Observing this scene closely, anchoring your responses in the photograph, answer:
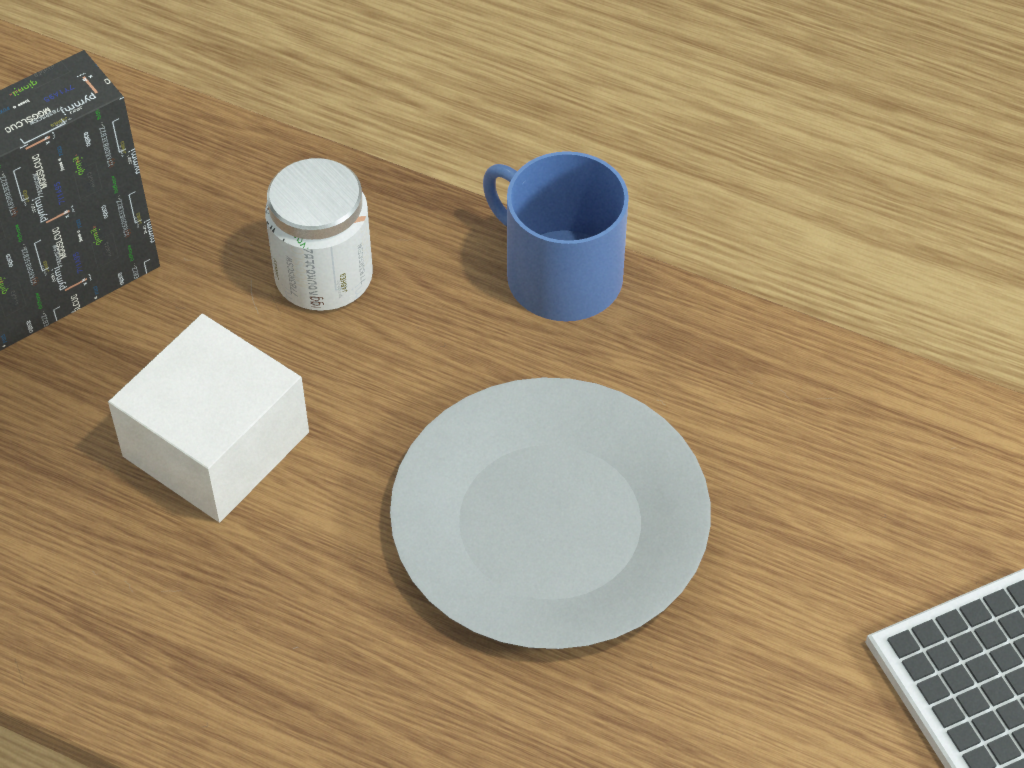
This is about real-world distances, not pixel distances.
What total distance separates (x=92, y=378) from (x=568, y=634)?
41.9 centimetres

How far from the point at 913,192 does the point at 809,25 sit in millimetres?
328

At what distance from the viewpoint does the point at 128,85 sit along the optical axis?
174.5 centimetres

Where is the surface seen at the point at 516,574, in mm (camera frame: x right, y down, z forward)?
(3, 133, 1465)

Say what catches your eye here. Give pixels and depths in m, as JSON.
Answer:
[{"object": "plate", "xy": [550, 513], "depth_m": 1.494}, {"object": "jar", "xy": [319, 234], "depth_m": 1.531}]

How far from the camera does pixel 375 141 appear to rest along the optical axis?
2.81 metres

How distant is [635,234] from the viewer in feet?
8.92

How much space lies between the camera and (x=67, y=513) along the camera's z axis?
149.9 centimetres

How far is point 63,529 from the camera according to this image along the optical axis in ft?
4.89

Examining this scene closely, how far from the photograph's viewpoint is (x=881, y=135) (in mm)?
2819

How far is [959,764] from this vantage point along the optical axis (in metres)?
1.37

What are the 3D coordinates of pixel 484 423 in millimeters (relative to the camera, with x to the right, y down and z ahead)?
(-20, 29, 1528)

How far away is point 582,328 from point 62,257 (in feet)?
1.29

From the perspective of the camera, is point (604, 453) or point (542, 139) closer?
point (604, 453)

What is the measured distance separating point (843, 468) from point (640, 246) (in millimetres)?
1211

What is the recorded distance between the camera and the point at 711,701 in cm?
141.1

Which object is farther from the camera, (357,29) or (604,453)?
(357,29)

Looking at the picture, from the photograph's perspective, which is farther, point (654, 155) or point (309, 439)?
point (654, 155)
